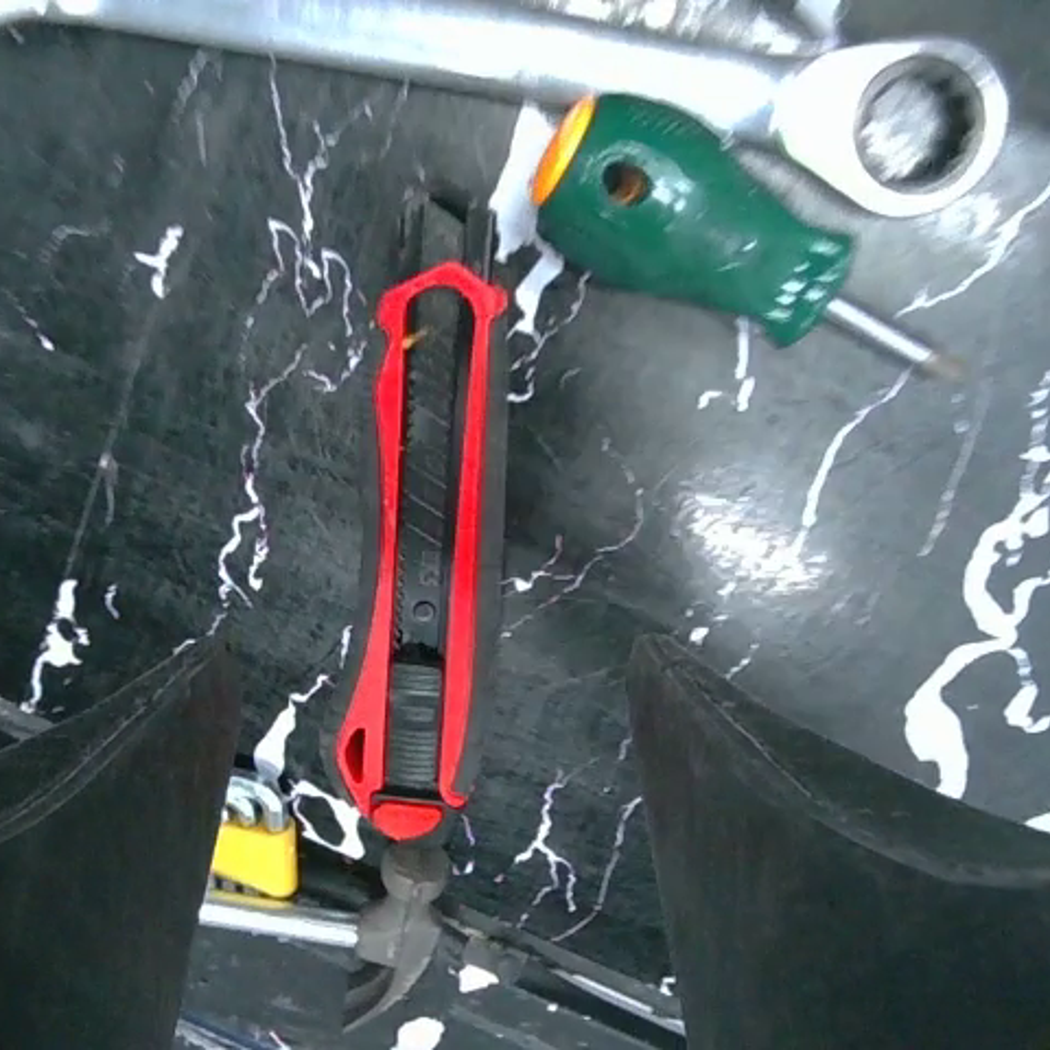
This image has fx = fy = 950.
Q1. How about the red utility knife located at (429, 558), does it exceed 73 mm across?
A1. Nope.

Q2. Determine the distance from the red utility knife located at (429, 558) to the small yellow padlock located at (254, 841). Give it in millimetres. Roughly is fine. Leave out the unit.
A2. 101

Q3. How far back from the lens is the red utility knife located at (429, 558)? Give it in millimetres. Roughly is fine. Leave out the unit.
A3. 219

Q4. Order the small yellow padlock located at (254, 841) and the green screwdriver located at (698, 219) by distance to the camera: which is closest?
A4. green screwdriver

